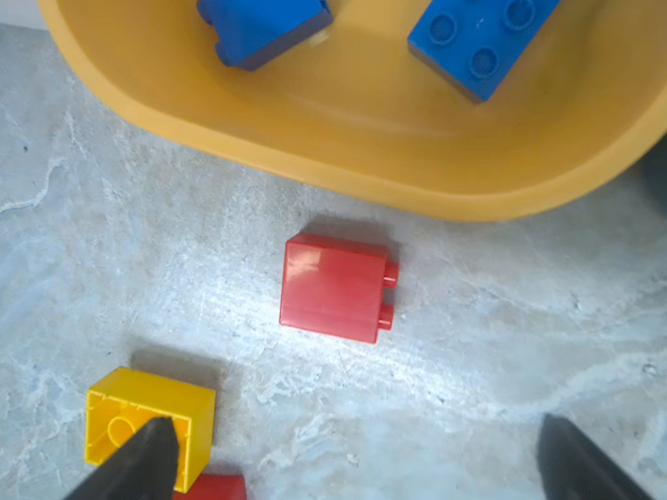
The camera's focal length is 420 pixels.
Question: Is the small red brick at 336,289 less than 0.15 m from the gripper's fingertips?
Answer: yep

